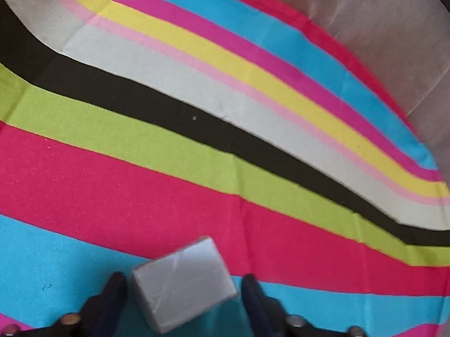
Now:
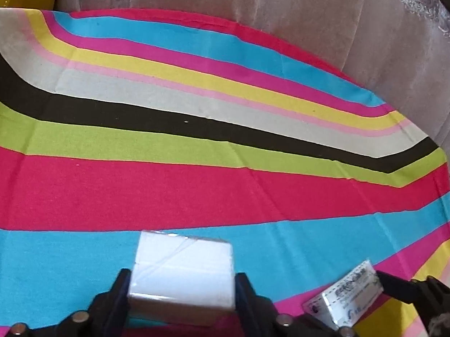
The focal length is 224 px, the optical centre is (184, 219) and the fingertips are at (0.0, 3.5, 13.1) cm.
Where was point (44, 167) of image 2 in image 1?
[17, 143]
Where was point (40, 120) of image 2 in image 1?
[32, 84]
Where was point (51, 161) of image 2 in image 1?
[26, 137]
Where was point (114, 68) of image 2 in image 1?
[143, 33]
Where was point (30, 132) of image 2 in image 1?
[18, 98]
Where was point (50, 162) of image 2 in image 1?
[25, 139]
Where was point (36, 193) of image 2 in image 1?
[3, 172]
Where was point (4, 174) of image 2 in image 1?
out of view
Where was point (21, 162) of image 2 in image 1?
out of view
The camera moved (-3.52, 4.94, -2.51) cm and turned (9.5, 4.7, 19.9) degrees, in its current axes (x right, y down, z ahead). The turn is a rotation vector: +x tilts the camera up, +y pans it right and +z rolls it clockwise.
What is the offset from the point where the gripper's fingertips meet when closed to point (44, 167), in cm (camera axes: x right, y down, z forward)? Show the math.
Match in image 1: (17, 143)
Lens distortion: significant, but it mostly cancels in the depth
Corrected for the turn = (17, 143) rotated by (-9.5, -4.7, -19.9) degrees = (-20, 245)
Disparity in y = 245 - 167 = 78 px
Pixels from centre = 245 - 219 = 26 px
Depth = (focal length * move down - pixels from centre * move ahead) / disparity = (224 * 4.94 - 26 * (-2.51)) / 78 = (1106.56 - (-65.26)) / 78 = 1171.82 / 78 = 15.0 cm
Right of the camera ~ -11.2 cm
Down from the camera ~ -4.2 cm
From the fingertips = (right, down, depth) - fingertips = (-11.2, -4.2, 15.0) - (0.0, 3.5, 13.1) = (-11.2, -7.7, 1.9) cm
Between the fingers? no
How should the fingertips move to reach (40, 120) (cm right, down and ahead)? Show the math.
Match in image 1: (32, 84)
Lens distortion: significant, but it mostly cancels in the depth
Corrected for the turn = (32, 84) rotated by (-9.5, -4.7, -19.9) degrees = (-17, 184)
Disparity in y = 184 - 120 = 64 px
Pixels from centre = 184 - 219 = -35 px
Depth = (focal length * move down - pixels from centre * move ahead) / disparity = (224 * 4.94 - (-35) * (-2.51)) / 64 = (1106.56 - 87.85) / 64 = 1018.71 / 64 = 15.9 cm
Right of the camera ~ -13.2 cm
Down from the camera ~ -9.2 cm
From the fingertips = (right, down, depth) - fingertips = (-13.2, -9.2, 15.9) - (0.0, 3.5, 13.1) = (-13.2, -12.7, 2.8) cm
Between the fingers? no
